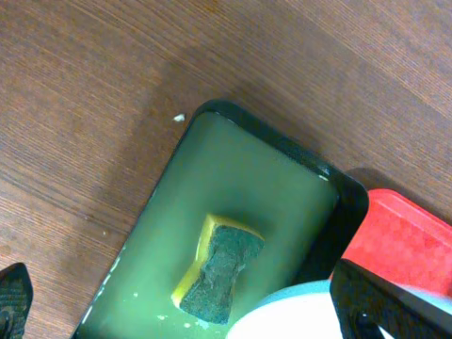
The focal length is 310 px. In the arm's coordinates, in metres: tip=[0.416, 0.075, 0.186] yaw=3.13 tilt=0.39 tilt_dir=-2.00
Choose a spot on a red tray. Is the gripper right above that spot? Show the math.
Red tray: pixel (407, 246)
Going straight down, the gripper lands at: (148, 184)
Offset right in the image ≈ 0.292 m
Offset up in the image ≈ -0.077 m
Image right, in the arm's axes = (cos(yaw), sin(yaw)) = (cos(3.13), sin(3.13)) = (-1.000, 0.012)
Image up, in the arm's axes = (-sin(yaw), cos(yaw)) = (-0.012, -1.000)
Move = offset right × image right + offset up × image up = 0.292 × (-1.000, 0.012) + (-0.077) × (-0.012, -1.000) = (-0.291, 0.081) m
Goal = tip + move = (0.416, 0.075) + (-0.291, 0.081) = (0.125, 0.156) m
Length of the move = √((-0.291)² + 0.081²) = 0.302 m
Lined up (within 0.02 m)? 0.302 ≥ 0.02, so no
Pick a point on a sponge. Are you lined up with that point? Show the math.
Sponge: pixel (232, 244)
Going straight down, the gripper lands at: (148, 184)
Offset right in the image ≈ 0.075 m
Offset up in the image ≈ -0.053 m
Image right, in the arm's axes = (cos(yaw), sin(yaw)) = (cos(3.13), sin(3.13)) = (-1.000, 0.012)
Image up, in the arm's axes = (-sin(yaw), cos(yaw)) = (-0.012, -1.000)
Move = offset right × image right + offset up × image up = 0.075 × (-1.000, 0.012) + (-0.053) × (-0.012, -1.000) = (-0.074, 0.054) m
Goal = tip + move = (0.416, 0.075) + (-0.074, 0.054) = (0.342, 0.129) m
Length of the move = √((-0.074)² + 0.054²) = 0.092 m
Lined up (within 0.02 m)? 0.092 ≥ 0.02, so no
